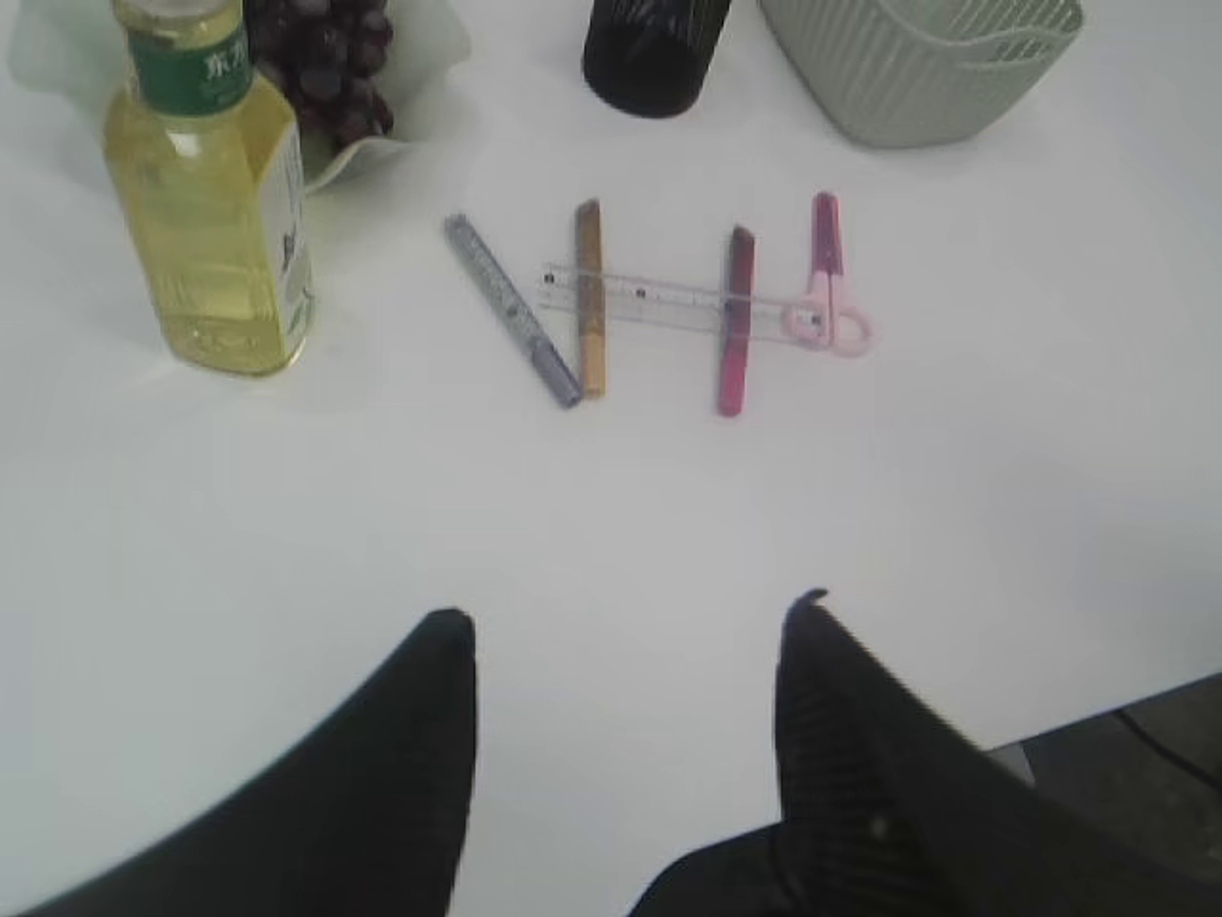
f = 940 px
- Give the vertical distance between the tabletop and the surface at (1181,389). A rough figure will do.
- Its height is 0cm.
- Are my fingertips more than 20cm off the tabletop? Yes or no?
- Yes.
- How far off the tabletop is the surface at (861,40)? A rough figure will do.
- It's 6cm up.
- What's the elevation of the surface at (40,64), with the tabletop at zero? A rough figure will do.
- Its height is 5cm.
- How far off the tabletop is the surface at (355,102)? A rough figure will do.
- Its height is 6cm.
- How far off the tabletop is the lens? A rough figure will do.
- The camera is at 40cm.
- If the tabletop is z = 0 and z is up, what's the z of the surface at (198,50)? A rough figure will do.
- Its height is 17cm.
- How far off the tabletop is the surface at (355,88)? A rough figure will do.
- Its height is 6cm.
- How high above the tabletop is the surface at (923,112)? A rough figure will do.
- Its height is 4cm.
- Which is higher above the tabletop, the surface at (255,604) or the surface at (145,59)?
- The surface at (145,59) is higher.
